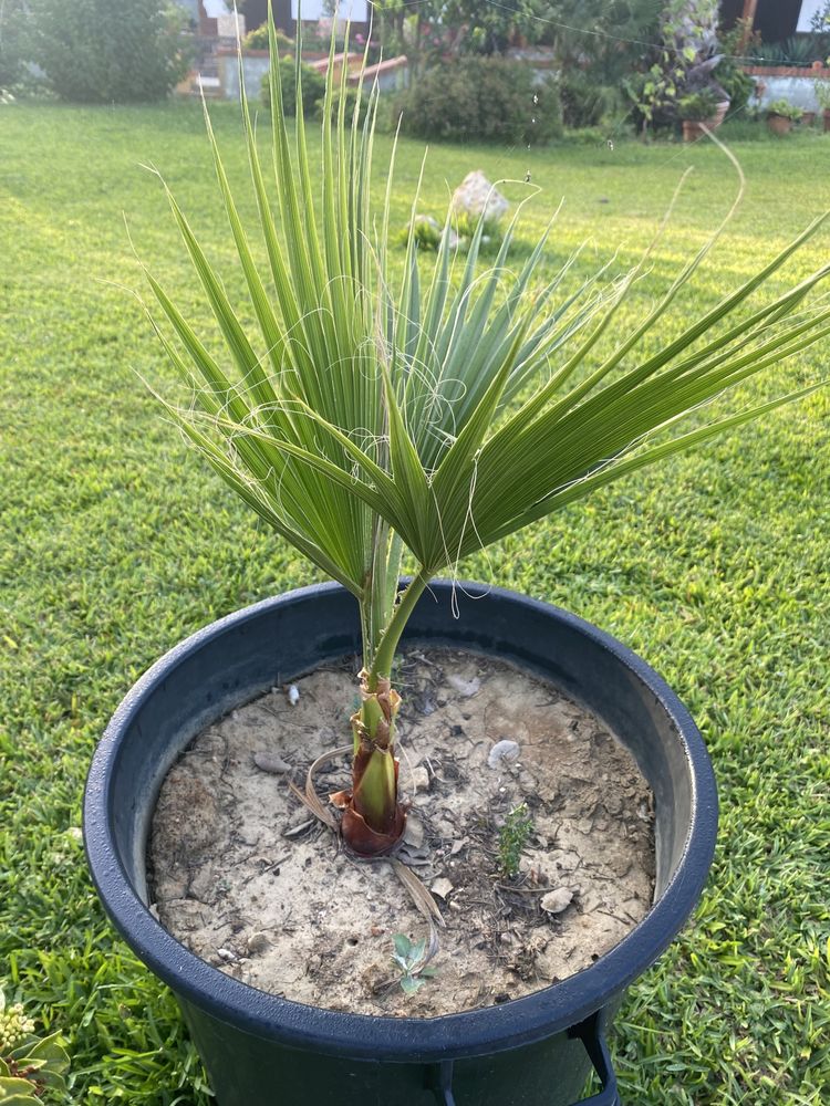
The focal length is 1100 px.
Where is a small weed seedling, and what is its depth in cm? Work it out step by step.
Pixel: (514, 838)
Opposite edges: (506, 875), (522, 803)
Apparent span = √((522 − 506)² + (875 − 803)²) = 74 px
True span ≈ 7.1 cm
Distance = focal length × true span ÷ apparent span = 1100 × 7.1 ÷ 74 = 105.5 cm
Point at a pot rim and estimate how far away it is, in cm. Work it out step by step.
Pixel: (366, 1026)
Opposite edges: (96, 885), (698, 894)
Apparent span = √((698 − 96)² + (894 − 885)²) = 602 px
True span ≈ 44.2 cm
Distance = focal length × true span ÷ apparent span = 1100 × 44.2 ÷ 602 = 80.8 cm
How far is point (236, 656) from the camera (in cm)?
115.6
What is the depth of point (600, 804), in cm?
111.4
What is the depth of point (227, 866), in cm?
106.8
